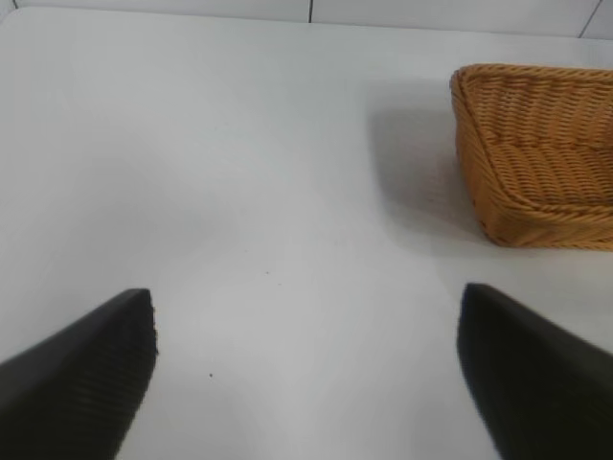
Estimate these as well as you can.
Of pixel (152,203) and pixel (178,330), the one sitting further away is pixel (152,203).
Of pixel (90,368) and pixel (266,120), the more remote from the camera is pixel (266,120).
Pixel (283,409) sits 360 millimeters from the camera.
